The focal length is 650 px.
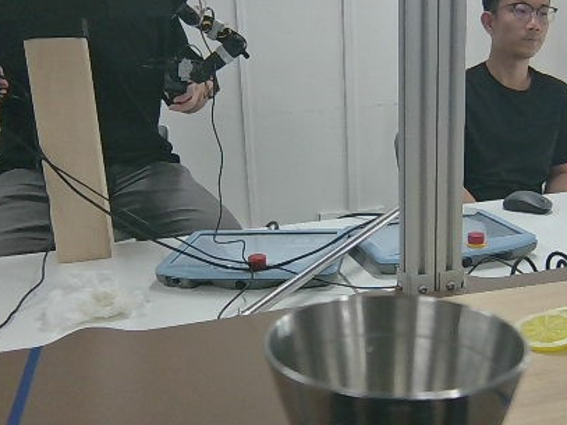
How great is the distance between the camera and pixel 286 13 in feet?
8.147

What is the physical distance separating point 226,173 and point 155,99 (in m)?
0.976

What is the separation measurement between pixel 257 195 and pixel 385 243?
1545 mm

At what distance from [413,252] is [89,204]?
72.0cm

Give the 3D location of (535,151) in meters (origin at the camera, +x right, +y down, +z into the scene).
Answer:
(0.735, -0.180, 1.841)

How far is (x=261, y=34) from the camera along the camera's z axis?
2.481 m

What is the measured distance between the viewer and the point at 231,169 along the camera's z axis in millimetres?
2577

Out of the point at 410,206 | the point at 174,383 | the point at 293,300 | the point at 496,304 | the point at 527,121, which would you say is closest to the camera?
the point at 174,383

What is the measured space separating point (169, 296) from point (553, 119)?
1.349 m

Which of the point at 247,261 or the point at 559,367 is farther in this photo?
the point at 247,261

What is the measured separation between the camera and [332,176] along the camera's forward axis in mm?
2683

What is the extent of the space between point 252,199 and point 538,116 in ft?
3.894

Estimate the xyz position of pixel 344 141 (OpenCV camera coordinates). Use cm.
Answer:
(25.3, -29.3, 265.9)

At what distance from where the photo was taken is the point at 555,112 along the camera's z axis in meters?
1.859

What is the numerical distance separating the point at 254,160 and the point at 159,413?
6.956 ft

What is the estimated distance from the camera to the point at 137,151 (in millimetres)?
1592

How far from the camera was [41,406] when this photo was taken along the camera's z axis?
52.1 cm

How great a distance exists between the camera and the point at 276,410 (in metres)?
0.490

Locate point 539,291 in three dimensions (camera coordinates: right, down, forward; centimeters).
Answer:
(25.8, 8.0, 63.3)

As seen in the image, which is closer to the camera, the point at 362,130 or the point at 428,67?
the point at 428,67

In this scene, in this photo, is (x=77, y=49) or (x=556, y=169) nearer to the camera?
(x=77, y=49)

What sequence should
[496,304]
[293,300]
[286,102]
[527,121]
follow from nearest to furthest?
[496,304]
[293,300]
[527,121]
[286,102]

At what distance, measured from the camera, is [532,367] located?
1.604ft
